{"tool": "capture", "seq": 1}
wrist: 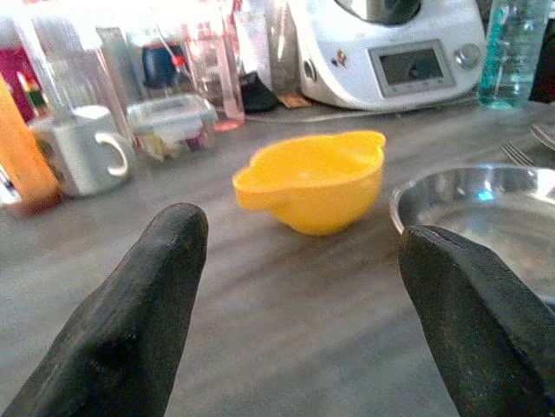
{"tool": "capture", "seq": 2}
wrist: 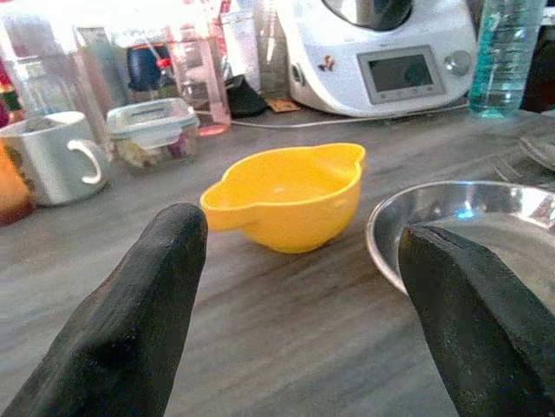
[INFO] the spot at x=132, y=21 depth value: 0.597 m.
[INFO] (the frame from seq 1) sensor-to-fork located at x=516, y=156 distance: 0.361 m.
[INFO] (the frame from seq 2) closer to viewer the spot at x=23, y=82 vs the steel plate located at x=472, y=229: The steel plate located at x=472, y=229.
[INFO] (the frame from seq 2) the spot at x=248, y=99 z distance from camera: 0.640 m.
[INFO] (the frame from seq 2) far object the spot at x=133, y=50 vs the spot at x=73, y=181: The spot at x=133, y=50.
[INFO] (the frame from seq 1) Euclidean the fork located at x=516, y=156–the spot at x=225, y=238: 0.308 m.
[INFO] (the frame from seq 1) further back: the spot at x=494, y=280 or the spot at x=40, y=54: The spot at x=40, y=54.
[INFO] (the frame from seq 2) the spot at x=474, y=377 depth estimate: 0.068 m.
